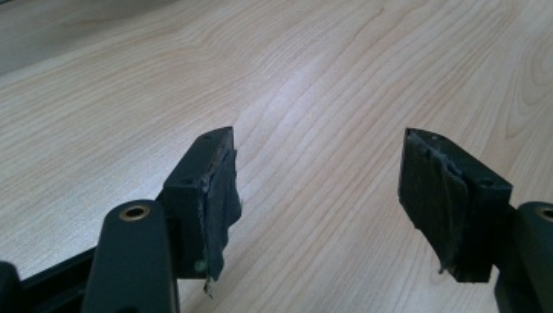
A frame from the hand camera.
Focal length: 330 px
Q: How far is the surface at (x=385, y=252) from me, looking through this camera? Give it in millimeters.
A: 165 mm.
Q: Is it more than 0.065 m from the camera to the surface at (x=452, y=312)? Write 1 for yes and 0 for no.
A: 1
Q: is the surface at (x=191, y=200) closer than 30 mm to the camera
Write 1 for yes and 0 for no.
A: 0
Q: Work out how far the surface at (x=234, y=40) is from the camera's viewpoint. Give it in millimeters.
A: 196 mm.
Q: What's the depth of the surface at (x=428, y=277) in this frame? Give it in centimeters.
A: 16.6 cm.
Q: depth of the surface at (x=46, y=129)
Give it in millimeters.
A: 148 mm.
